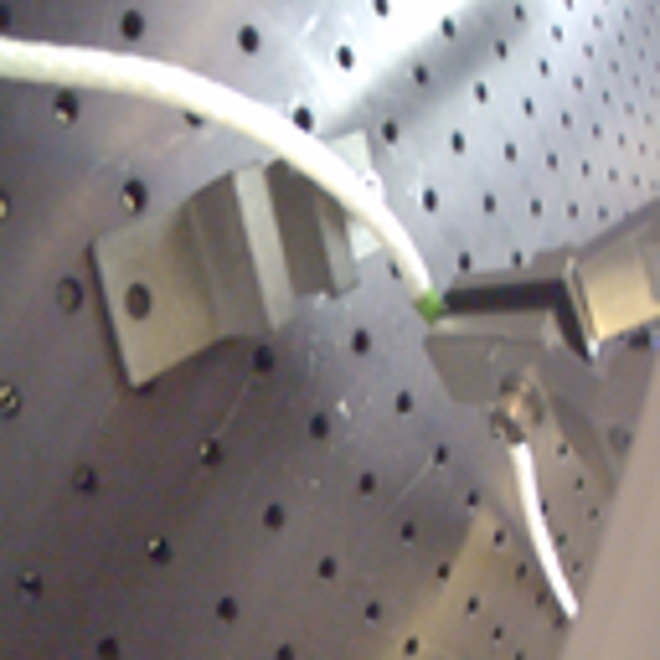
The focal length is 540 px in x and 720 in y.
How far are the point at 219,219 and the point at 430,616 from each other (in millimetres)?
139

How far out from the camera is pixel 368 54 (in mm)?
171

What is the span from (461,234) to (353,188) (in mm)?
85

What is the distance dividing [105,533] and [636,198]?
12.55 inches

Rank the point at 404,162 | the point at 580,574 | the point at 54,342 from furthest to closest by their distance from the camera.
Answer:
the point at 580,574
the point at 404,162
the point at 54,342

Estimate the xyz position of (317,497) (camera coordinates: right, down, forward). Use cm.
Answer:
(-0.5, 3.8, 16.4)

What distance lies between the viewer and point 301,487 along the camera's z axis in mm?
160

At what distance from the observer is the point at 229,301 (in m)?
0.130

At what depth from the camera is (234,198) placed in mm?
116

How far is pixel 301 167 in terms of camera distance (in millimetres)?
124

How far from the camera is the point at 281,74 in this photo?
15.3cm

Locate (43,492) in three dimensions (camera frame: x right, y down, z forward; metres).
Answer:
(-0.071, 0.029, 0.117)

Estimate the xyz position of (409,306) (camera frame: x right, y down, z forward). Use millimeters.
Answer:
(26, -7, 185)

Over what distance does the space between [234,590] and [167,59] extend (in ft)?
0.369

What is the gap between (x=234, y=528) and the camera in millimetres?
147

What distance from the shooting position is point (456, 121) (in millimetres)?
197

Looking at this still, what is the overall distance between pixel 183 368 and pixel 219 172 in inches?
1.61

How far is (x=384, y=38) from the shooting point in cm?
17.5

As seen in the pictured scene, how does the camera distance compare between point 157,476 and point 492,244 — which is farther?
point 492,244

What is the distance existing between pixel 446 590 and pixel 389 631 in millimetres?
29

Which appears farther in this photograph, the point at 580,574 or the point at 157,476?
the point at 580,574

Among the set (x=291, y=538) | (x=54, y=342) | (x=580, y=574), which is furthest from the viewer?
(x=580, y=574)

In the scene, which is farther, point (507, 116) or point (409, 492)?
point (507, 116)
